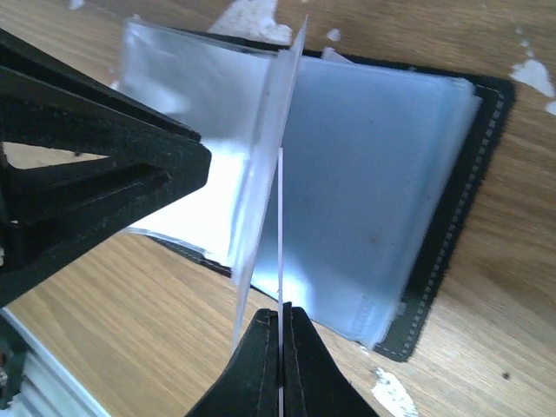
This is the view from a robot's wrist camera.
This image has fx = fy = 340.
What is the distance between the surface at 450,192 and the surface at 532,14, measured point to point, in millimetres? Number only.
57

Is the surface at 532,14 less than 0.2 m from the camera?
yep

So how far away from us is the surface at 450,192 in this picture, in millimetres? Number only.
114

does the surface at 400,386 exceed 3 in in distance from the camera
yep

